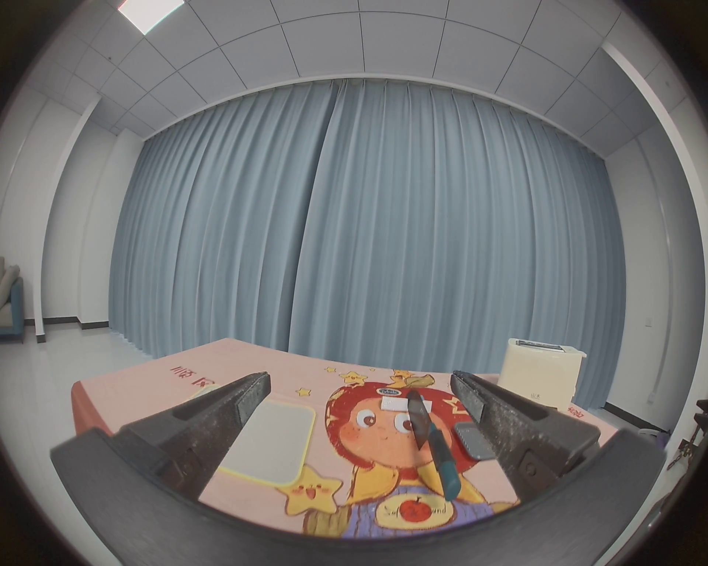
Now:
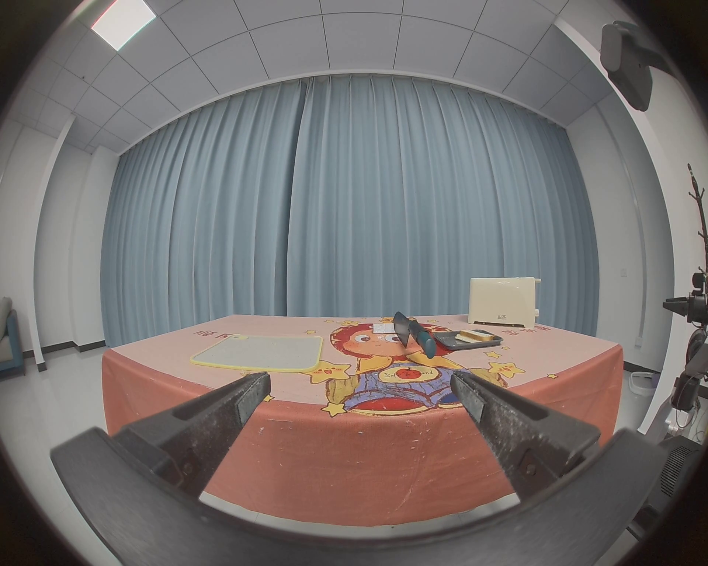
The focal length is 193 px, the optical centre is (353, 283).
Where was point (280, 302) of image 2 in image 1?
[284, 321]
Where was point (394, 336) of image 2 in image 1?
[406, 419]
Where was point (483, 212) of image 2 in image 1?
[518, 246]
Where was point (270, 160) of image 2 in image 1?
[291, 164]
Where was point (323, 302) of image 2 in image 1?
[329, 330]
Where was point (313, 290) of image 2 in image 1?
[322, 313]
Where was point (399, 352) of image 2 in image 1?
[409, 458]
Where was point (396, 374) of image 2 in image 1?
[399, 510]
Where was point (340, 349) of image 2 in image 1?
[334, 441]
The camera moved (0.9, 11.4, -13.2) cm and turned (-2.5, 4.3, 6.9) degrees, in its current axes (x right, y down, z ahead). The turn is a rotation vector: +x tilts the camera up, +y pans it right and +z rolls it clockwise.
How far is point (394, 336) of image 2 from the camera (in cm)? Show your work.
Match in image 1: (406, 419)
Lens distortion: too large to triangulate
Depth by eye ≈ 49.6 cm
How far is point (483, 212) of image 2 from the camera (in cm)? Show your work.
Match in image 1: (518, 246)
Lens distortion: too large to triangulate
Depth by eye ≈ 124.7 cm
